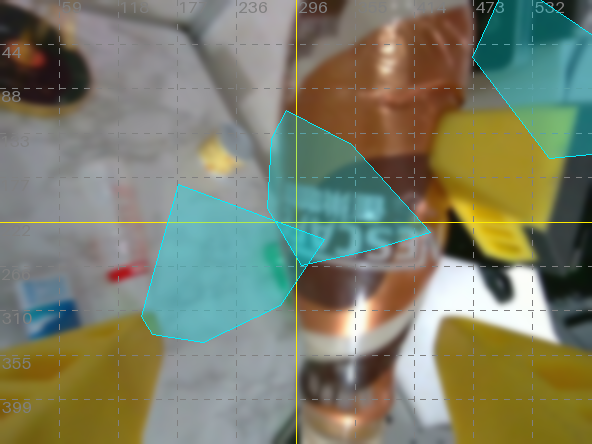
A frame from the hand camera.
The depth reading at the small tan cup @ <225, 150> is 58.5 centimetres.
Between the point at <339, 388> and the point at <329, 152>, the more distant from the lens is the point at <339, 388>.
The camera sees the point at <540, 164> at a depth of 9.3 centimetres.
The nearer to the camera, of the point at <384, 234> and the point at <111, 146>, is the point at <384, 234>.
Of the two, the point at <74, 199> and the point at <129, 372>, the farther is the point at <74, 199>.
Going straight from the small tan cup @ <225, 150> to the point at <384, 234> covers 52.0 centimetres.
